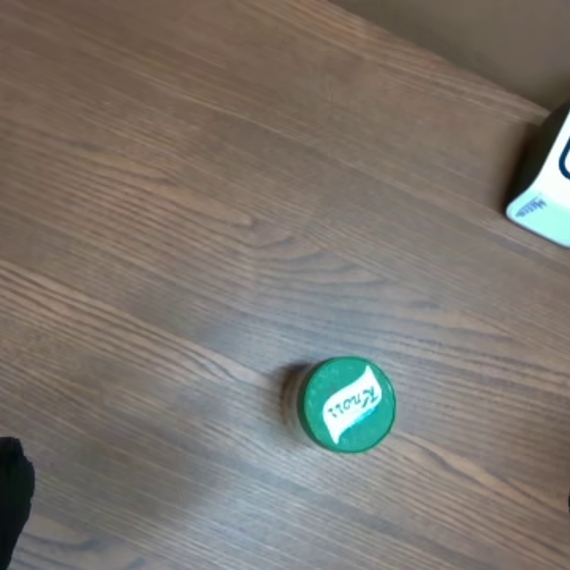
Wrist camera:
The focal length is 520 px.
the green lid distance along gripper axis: 20.9cm
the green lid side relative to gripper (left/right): Right
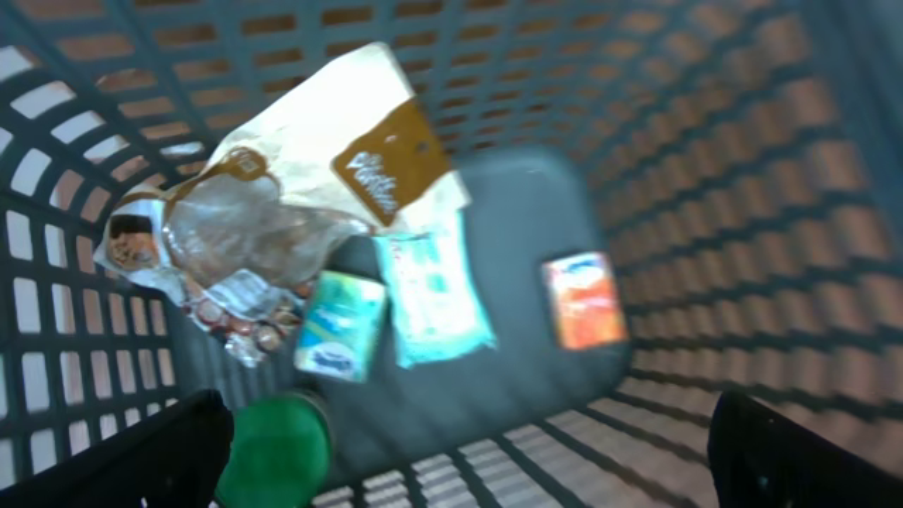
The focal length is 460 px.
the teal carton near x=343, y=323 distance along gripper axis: 21.2cm
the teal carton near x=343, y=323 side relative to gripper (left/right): Left
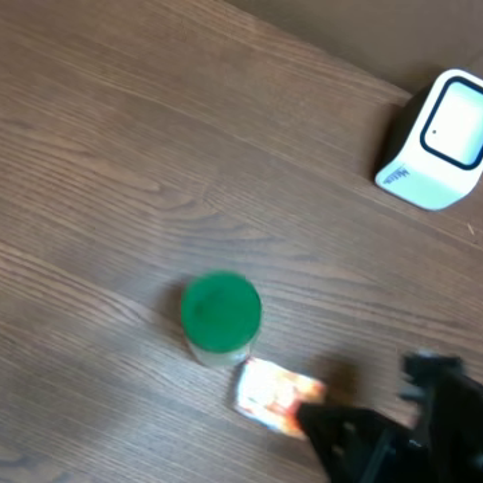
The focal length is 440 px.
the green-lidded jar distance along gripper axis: 22.2cm
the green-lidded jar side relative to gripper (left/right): Right
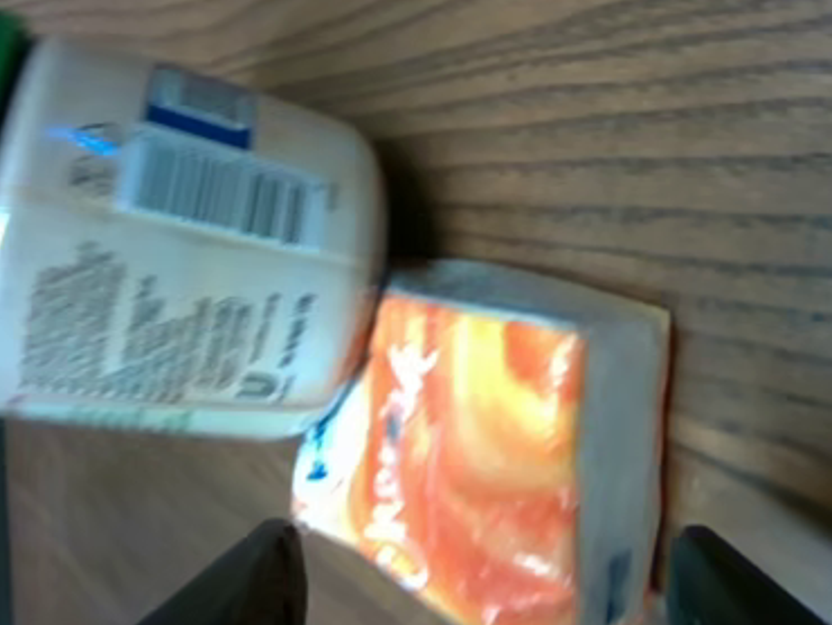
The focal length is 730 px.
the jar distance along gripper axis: 2.5cm
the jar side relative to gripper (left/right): Left
